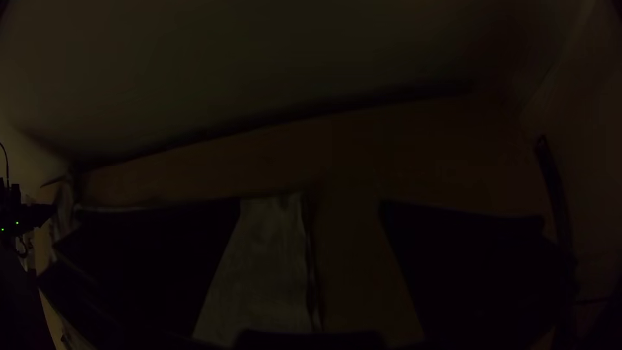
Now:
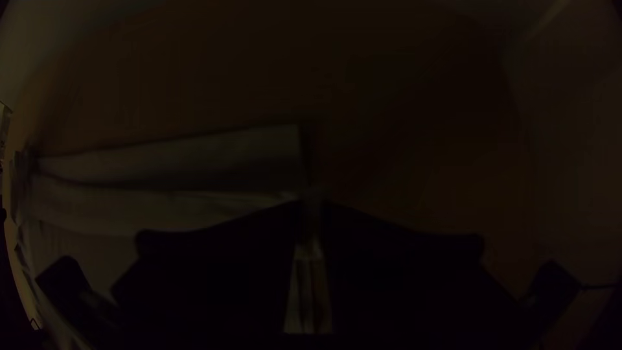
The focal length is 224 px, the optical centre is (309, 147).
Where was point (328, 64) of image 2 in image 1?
[318, 265]
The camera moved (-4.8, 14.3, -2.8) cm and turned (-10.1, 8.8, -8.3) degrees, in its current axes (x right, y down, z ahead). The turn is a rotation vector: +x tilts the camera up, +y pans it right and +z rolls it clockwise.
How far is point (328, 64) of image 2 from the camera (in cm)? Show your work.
In image 1: (318, 265)
Lens distortion: too large to triangulate
Depth by eye: about 20.2 cm
